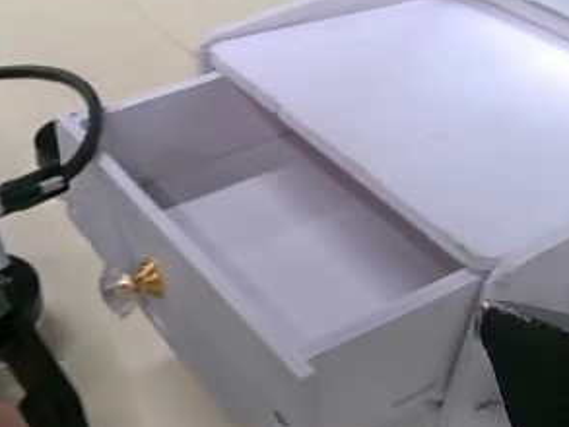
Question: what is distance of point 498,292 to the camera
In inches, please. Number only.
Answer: 8.5

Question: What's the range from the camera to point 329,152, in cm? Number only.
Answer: 26.2

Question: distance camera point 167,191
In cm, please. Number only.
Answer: 29.7

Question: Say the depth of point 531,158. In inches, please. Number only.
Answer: 10.1

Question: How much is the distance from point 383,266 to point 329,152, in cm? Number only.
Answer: 4.5

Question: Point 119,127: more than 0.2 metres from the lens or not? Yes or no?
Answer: yes

